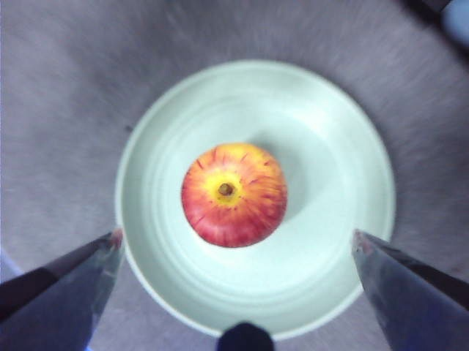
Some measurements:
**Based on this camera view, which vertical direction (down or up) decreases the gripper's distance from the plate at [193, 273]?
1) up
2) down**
2) down

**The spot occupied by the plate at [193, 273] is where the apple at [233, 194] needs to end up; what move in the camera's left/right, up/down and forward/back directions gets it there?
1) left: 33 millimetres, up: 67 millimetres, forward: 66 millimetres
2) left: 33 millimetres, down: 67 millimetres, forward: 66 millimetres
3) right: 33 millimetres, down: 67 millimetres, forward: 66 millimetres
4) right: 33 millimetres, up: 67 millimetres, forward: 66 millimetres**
2) left: 33 millimetres, down: 67 millimetres, forward: 66 millimetres

